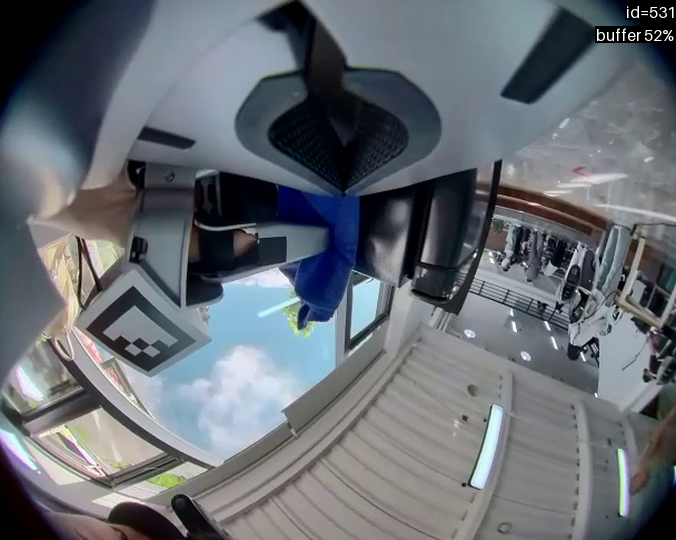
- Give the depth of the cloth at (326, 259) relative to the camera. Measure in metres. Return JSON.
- {"result_m": 0.15}
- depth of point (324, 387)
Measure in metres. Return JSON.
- {"result_m": 1.46}
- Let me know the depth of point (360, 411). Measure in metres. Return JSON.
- {"result_m": 1.74}
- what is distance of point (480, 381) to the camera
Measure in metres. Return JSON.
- {"result_m": 1.97}
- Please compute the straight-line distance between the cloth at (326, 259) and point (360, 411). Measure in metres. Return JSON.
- {"result_m": 2.44}
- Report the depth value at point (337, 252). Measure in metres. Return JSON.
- {"result_m": 0.15}
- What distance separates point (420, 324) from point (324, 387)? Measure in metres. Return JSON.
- {"result_m": 2.46}
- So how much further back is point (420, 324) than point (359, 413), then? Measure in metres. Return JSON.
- {"result_m": 1.37}
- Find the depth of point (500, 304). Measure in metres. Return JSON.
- {"result_m": 5.71}
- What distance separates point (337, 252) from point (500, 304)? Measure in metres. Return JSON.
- {"result_m": 9.46}
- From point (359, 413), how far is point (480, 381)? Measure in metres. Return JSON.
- {"result_m": 2.19}
